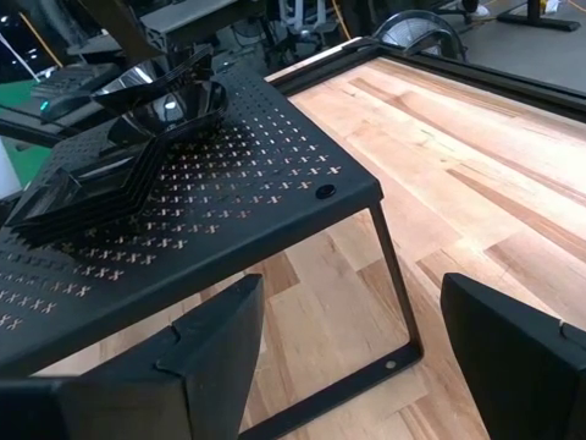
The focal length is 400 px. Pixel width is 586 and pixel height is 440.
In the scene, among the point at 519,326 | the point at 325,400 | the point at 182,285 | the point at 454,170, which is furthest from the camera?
the point at 454,170

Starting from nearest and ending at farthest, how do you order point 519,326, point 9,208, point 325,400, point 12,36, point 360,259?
point 519,326 < point 325,400 < point 360,259 < point 9,208 < point 12,36

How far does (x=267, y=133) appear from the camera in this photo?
247mm

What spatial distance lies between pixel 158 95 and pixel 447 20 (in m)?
3.925

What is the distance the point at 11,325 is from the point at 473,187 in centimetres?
34.5

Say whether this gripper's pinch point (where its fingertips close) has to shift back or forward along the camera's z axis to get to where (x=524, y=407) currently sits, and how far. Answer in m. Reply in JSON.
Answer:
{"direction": "back", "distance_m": 0.040}

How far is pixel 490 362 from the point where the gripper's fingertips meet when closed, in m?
0.039

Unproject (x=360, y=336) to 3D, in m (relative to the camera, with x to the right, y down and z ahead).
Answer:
(0.047, 0.080, 0.270)

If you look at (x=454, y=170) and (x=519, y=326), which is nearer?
(x=519, y=326)

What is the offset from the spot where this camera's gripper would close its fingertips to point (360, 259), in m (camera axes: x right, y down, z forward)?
(0.039, 0.015, 0.221)

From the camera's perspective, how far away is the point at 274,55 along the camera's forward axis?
11.541ft

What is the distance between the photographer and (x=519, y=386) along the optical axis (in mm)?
69

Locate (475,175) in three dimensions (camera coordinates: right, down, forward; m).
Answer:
(0.174, -0.043, 0.364)

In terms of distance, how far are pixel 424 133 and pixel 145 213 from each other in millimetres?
350

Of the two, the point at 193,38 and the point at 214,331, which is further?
the point at 193,38

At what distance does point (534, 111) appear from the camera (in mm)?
413

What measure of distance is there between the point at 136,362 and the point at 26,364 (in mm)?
132

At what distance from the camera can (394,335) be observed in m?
0.261

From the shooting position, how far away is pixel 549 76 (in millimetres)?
2239

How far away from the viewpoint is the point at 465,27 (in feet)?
10.842

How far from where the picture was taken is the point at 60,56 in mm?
3098

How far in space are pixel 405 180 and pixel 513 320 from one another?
34.0 centimetres

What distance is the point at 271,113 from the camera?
10.75 inches

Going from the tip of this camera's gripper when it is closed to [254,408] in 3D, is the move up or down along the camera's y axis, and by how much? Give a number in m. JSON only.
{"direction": "down", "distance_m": 0.104}

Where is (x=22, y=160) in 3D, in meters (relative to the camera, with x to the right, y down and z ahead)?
(-2.036, -0.448, 3.099)

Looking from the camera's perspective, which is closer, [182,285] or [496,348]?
[496,348]

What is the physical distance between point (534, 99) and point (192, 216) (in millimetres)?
413
